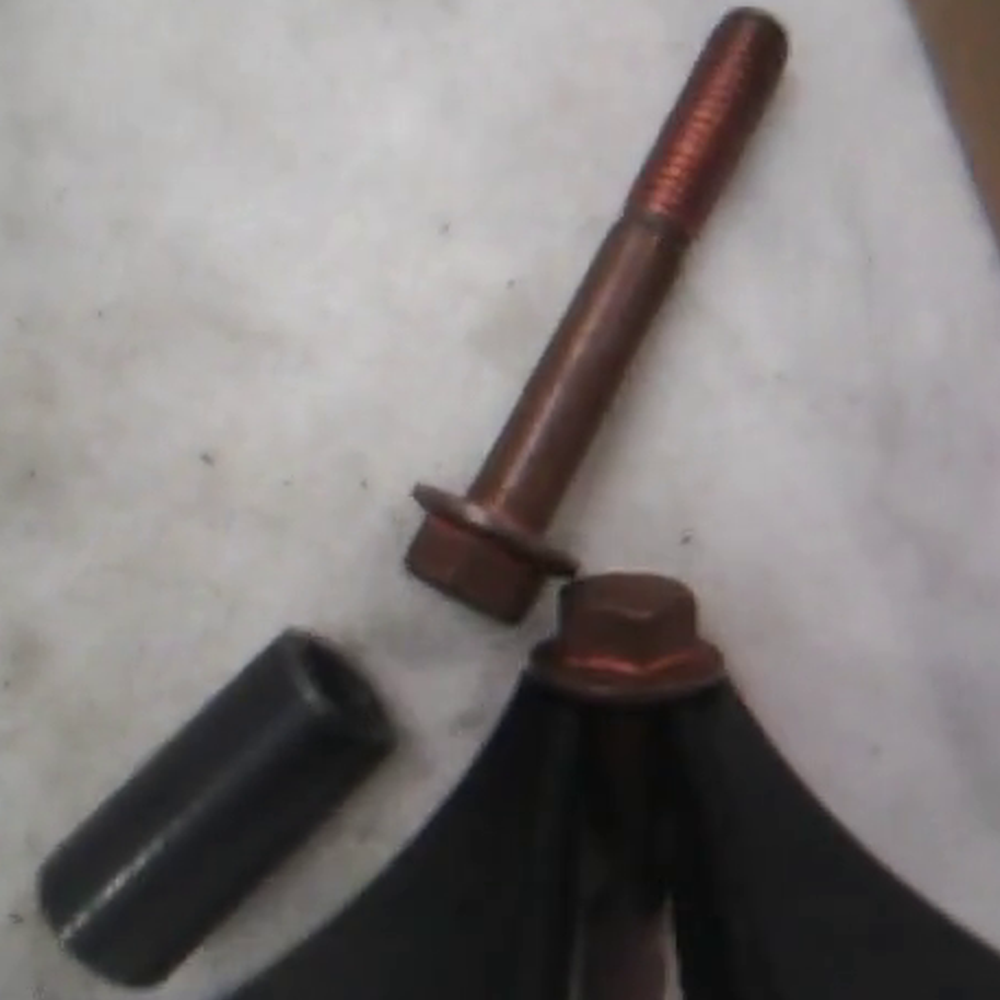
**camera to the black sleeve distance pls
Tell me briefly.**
The distance between the lens and the black sleeve is 11.0 centimetres.

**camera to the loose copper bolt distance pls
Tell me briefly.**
The distance between the lens and the loose copper bolt is 11.8 centimetres.

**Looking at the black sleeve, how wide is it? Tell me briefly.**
The real width of the black sleeve is roughly 1.8 centimetres.

